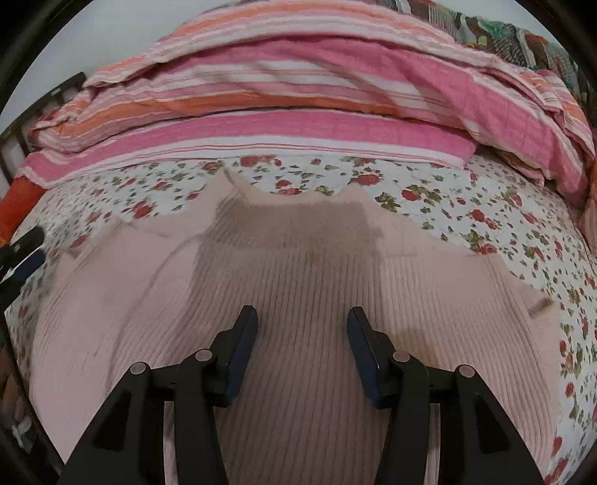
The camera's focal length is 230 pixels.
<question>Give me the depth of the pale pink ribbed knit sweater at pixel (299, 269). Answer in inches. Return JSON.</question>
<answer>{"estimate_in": 5.6}</answer>
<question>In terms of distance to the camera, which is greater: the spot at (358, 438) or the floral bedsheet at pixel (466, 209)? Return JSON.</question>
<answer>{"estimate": "floral bedsheet at pixel (466, 209)"}</answer>
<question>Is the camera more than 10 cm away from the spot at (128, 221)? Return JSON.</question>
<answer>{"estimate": true}</answer>
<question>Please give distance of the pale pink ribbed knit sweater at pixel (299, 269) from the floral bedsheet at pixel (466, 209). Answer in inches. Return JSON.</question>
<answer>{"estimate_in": 7.1}</answer>
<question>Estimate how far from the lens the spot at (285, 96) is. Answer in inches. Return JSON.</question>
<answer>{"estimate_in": 10.3}</answer>
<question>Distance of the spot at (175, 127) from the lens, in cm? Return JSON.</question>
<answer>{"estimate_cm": 30.5}</answer>
